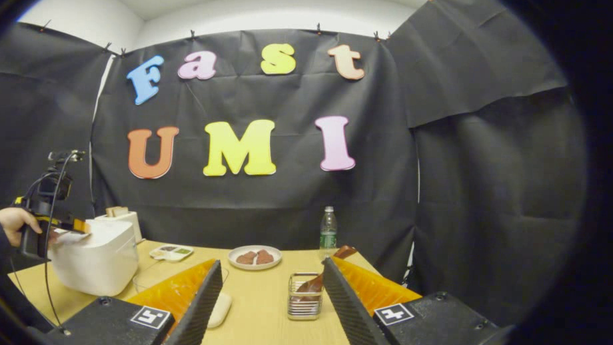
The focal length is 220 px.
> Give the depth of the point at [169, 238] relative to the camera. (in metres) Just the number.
0.869
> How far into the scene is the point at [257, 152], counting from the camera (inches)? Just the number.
40.0
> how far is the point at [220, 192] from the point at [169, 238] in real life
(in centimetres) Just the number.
39.6
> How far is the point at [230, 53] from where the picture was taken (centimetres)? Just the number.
103.0
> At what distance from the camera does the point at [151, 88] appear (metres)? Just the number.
0.878
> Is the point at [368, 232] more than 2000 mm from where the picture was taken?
no
